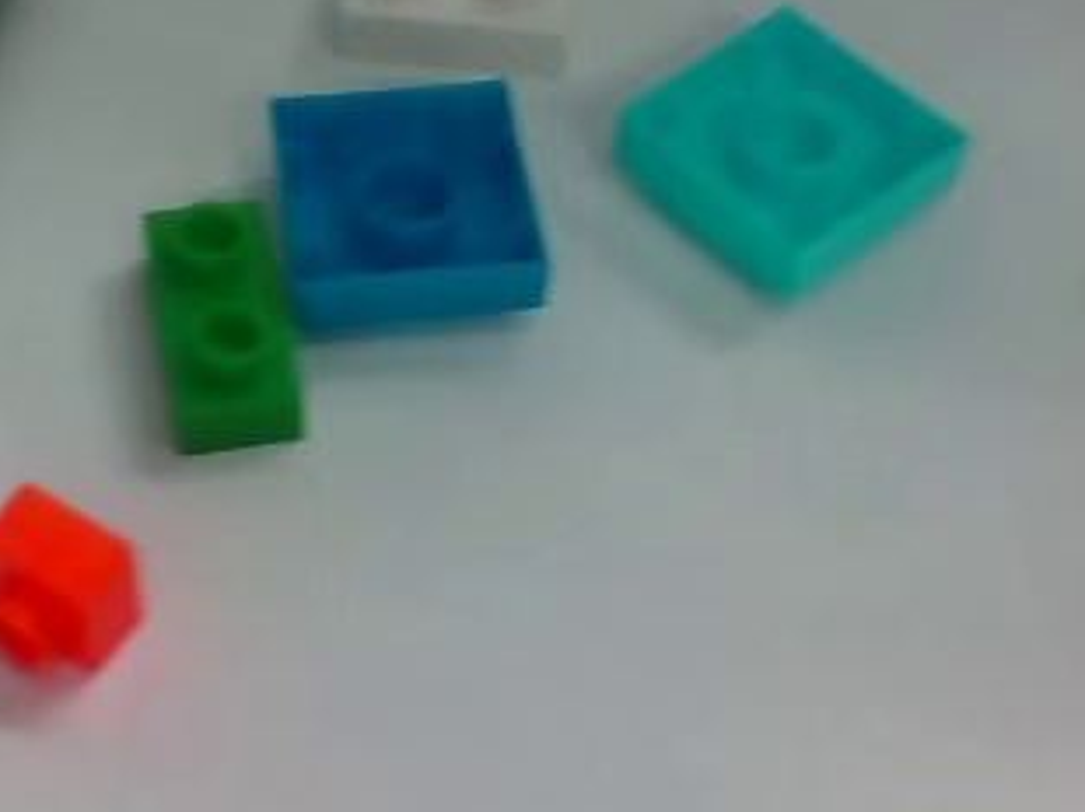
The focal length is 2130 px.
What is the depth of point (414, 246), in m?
0.264
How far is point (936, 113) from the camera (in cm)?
27.3
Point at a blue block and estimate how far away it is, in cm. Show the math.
Pixel: (407, 201)
Opposite edges: (281, 221), (534, 189)
Size in the image = sqrt((534 - 281)**2 + (221 - 189)**2) = 255 px
True size ~ 3.2 cm
Distance from the camera = focal length * true size / size in the image = 2130 * 3.2 / 255 = 26.7 cm
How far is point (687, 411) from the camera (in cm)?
25.8
